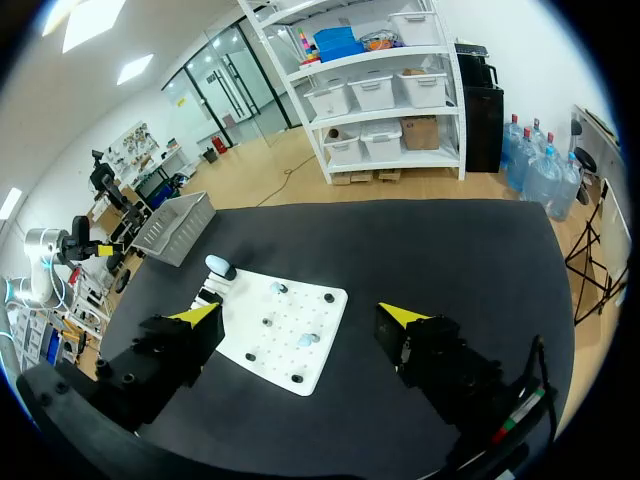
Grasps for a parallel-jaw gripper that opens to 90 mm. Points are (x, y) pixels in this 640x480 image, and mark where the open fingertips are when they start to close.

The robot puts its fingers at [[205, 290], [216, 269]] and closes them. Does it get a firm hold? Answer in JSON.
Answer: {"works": false, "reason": "finger_hits_object"}

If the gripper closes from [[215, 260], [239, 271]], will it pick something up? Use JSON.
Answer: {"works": true}

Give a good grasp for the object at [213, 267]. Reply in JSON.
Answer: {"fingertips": [[218, 281], [228, 260]]}

